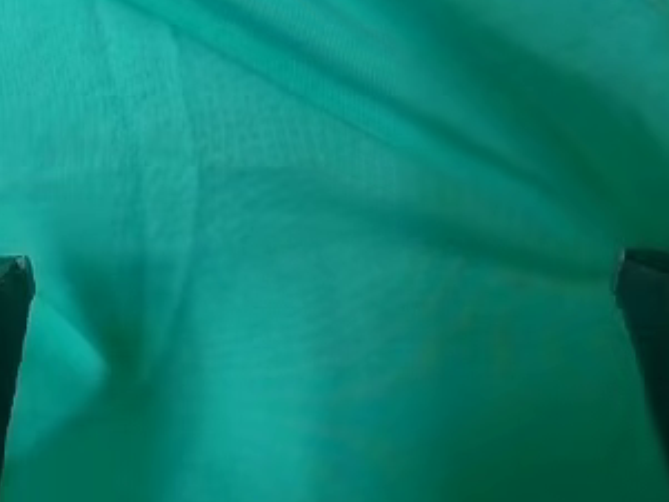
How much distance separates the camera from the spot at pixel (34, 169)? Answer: around 10.4 cm
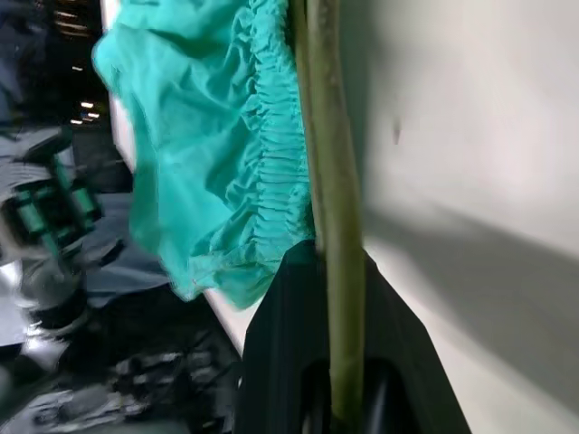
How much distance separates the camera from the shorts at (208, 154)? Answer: around 12.9 cm
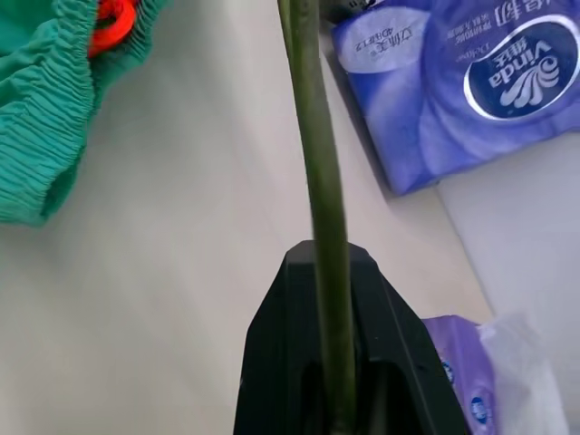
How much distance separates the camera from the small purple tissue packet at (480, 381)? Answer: around 35.2 cm
